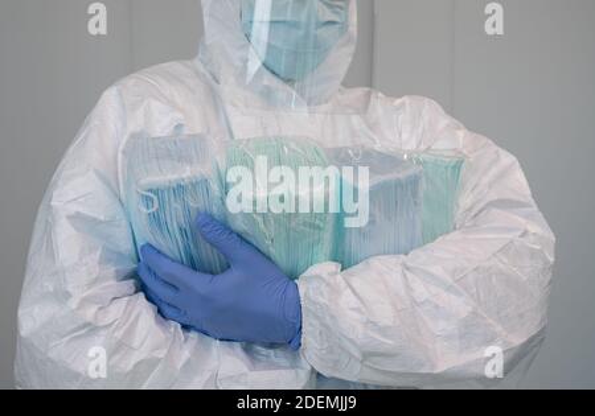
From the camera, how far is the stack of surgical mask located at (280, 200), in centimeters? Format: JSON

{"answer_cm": 105.8}

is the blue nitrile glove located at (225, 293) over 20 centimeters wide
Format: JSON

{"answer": false}

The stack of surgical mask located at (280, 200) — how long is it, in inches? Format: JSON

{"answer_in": 13.5}

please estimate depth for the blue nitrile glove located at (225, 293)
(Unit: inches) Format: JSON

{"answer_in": 43.1}

